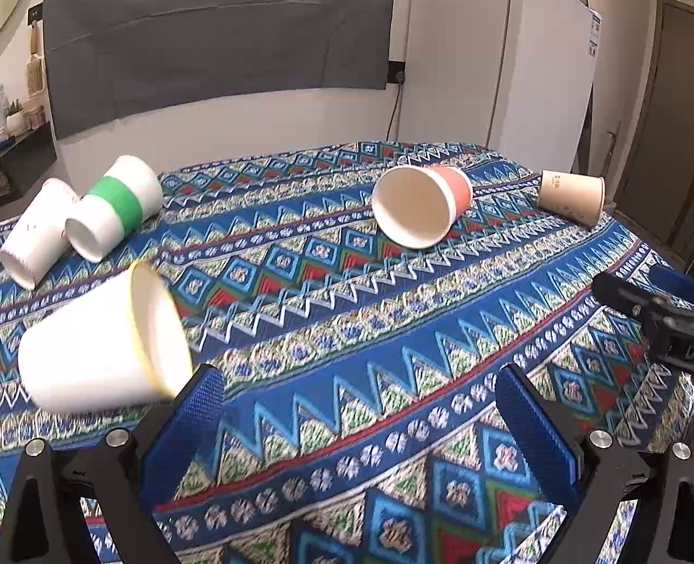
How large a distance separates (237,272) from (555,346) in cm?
25.1

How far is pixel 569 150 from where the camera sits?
0.941 metres

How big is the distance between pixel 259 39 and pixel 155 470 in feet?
3.650

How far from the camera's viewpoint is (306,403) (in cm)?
17.6

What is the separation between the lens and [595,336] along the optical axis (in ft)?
0.724

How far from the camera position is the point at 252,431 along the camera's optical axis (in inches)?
6.27

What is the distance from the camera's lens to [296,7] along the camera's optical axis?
79.2 cm

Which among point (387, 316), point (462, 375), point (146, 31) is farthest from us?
point (146, 31)

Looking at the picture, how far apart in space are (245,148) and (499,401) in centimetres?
111.8

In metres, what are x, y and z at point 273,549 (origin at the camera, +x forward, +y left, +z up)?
(0.113, 0.034, -0.119)

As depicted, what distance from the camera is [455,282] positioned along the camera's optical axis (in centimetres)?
26.5

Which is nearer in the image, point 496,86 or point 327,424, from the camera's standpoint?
point 327,424

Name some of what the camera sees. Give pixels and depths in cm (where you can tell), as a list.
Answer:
- orange band (422, 205)
- white fridge (501, 62): 69.2 cm
- green-banded cup (115, 205): 24.8 cm
- patterned blue tablecloth (358, 353): 20.5 cm
- tan cup (572, 197): 35.1 cm
- grey cloth (216, 18): 72.0 cm

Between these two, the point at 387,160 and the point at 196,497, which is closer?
the point at 196,497

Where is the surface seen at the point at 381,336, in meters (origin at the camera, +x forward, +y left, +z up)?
(0.218, -0.022, -0.036)

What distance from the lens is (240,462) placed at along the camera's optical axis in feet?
0.479

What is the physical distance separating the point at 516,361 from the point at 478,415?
0.054 metres

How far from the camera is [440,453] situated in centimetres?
15.5
